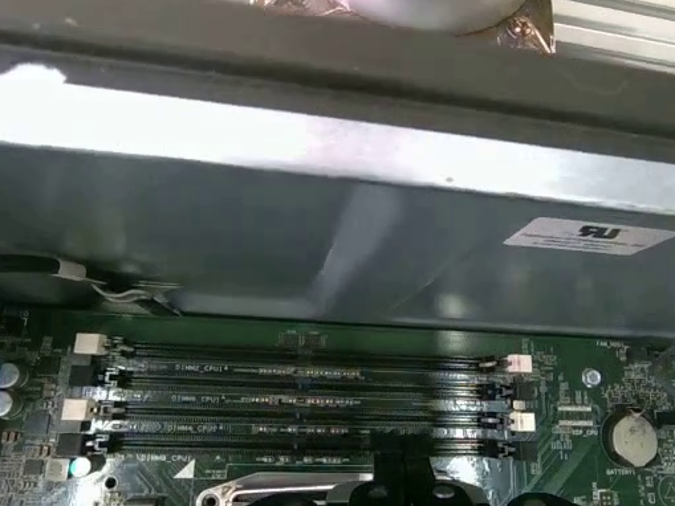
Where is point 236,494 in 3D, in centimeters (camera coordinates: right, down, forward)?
(-3.3, 8.1, 17.6)

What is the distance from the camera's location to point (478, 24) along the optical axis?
0.867 ft

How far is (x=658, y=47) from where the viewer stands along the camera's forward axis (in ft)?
0.991

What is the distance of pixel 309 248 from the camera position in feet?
0.403

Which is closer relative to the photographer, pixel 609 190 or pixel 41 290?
pixel 609 190

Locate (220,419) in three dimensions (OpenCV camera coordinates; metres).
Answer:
(-0.041, 0.059, 0.188)

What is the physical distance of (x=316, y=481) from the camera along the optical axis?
182 mm

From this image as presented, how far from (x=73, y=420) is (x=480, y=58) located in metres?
0.164

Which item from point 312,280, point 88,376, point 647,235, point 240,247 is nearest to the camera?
point 647,235

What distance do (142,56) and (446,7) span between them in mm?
231

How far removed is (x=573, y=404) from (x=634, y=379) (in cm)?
3.2

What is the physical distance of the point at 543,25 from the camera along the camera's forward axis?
0.278 m

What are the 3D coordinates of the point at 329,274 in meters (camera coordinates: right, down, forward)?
(-0.002, 0.006, 0.142)

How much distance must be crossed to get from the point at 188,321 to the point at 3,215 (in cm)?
8.8

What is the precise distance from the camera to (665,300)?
0.492ft

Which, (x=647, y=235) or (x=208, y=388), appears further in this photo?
(x=208, y=388)

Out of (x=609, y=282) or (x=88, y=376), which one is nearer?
(x=609, y=282)

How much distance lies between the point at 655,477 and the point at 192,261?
20.1cm

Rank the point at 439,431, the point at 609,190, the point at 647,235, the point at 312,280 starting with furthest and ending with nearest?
1. the point at 439,431
2. the point at 312,280
3. the point at 647,235
4. the point at 609,190

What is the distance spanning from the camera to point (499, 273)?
5.14 inches

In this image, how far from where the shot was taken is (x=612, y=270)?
0.124 m

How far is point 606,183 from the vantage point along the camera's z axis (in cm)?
5.9

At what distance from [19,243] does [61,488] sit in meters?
0.092
